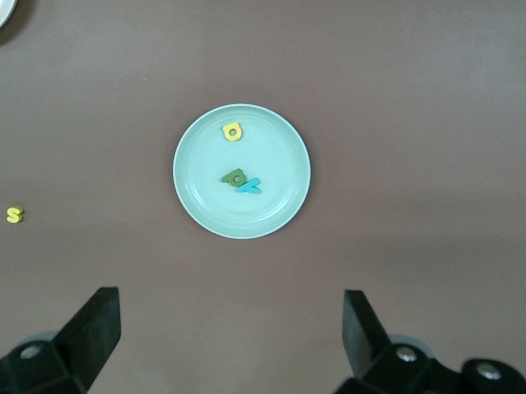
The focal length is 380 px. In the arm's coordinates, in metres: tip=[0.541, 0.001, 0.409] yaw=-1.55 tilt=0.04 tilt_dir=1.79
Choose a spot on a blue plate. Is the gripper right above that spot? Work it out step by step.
Blue plate: pixel (269, 152)
Where the gripper would land: (260, 166)
Error right in the image ≈ 0.014 m
Error up in the image ≈ 0.020 m
Image right, in the arm's axes = (cos(yaw), sin(yaw)) = (cos(-1.55), sin(-1.55)) = (0.021, -1.000)
Image up, in the arm's axes = (-sin(yaw), cos(yaw)) = (1.000, 0.021)
Move = error right · image right + error up · image up = 0.014 · (0.021, -1.000) + 0.020 · (1.000, 0.021) = (0.020, -0.014) m
Goal = tip + move = (0.541, 0.001) + (0.020, -0.014) = (0.561, -0.013) m
Length of the move = √(0.020² + (-0.014)²) = 0.024 m
Lined up (within 0.02 m)? 0.024 ≥ 0.02, so no
